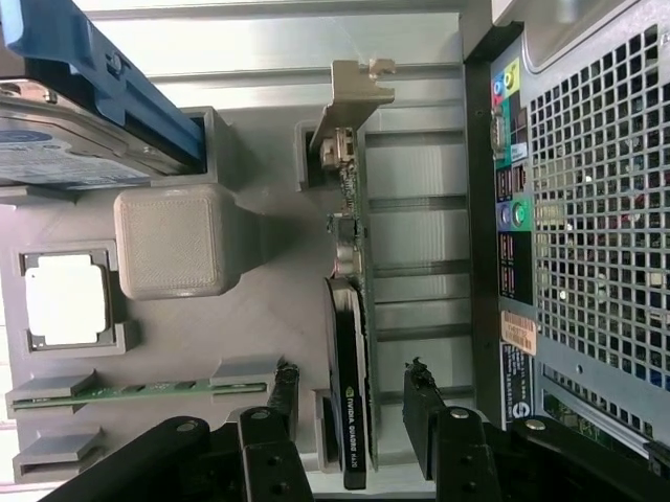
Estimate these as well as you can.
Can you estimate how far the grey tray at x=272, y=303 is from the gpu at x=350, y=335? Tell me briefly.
About 8.8 cm, straight-line.
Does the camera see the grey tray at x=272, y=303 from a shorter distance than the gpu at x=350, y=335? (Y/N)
N.
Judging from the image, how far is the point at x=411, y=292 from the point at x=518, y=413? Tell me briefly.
Around 9.4 cm.
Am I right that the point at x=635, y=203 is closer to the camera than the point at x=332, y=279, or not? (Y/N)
Y.
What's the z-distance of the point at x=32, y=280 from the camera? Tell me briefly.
About 22.4 cm.
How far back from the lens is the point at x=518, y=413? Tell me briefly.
About 24.0 cm.
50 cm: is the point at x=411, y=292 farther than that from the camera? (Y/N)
N.
